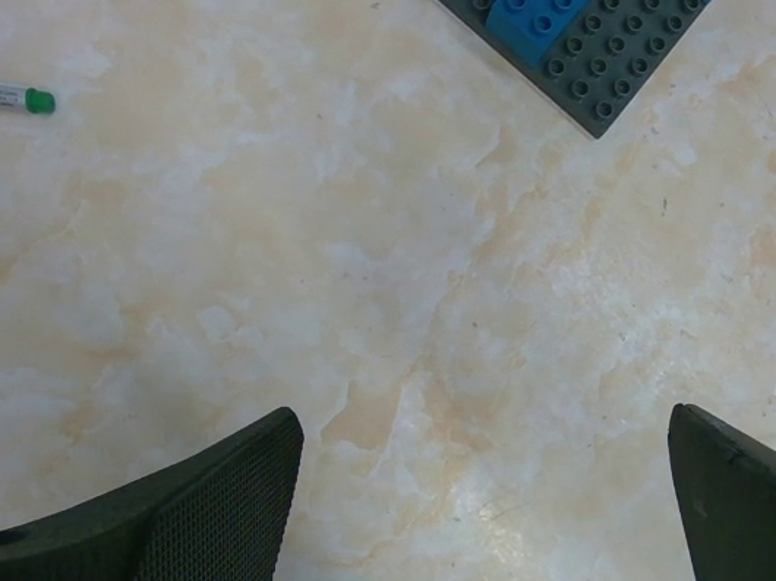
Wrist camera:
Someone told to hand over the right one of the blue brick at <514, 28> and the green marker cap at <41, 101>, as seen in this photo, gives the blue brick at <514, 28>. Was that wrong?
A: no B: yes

A

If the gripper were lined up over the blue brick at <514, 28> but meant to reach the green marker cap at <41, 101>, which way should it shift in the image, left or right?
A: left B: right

A

